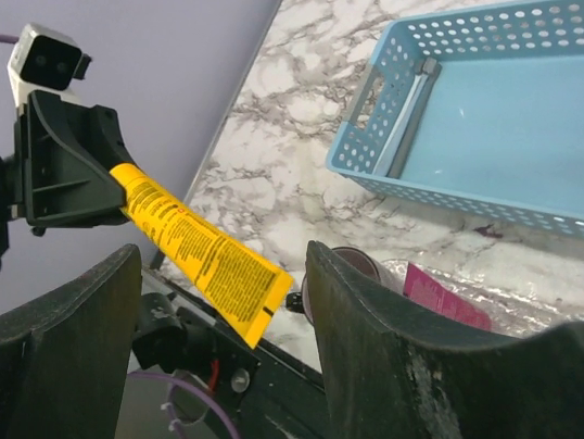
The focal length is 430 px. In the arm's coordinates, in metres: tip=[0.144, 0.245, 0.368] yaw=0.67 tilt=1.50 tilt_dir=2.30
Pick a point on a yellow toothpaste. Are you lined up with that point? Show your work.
Yellow toothpaste: at (244, 287)
Where the gripper would land if it went straight down: (510, 392)
Error right in the picture ≈ -0.047 m
Error up in the picture ≈ 0.022 m
Picture right, in the arm's axes = (cos(yaw), sin(yaw)) = (cos(0.67), sin(0.67)) = (0.784, 0.621)
Picture up, in the arm's axes = (-sin(yaw), cos(yaw)) = (-0.621, 0.784)
Move = error right × picture right + error up × picture up = -0.047 × (0.784, 0.621) + 0.022 × (-0.621, 0.784) = (-0.051, -0.012) m
Goal = tip + move = (0.144, 0.245) + (-0.051, -0.012) = (0.093, 0.233) m
Length of the move = √((-0.051)² + (-0.012)²) = 0.052 m
Lined up (within 0.02 m)? 0.052 ≥ 0.02, so no
